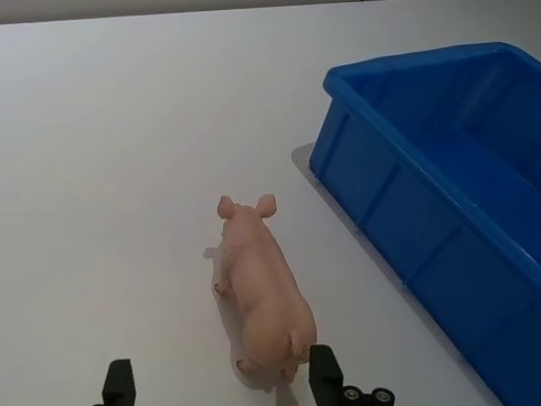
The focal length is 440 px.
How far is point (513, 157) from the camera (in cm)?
33.1
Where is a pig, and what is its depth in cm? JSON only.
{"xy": [263, 295], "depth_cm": 18.9}
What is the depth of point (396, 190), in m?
0.239
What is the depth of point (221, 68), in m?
0.374
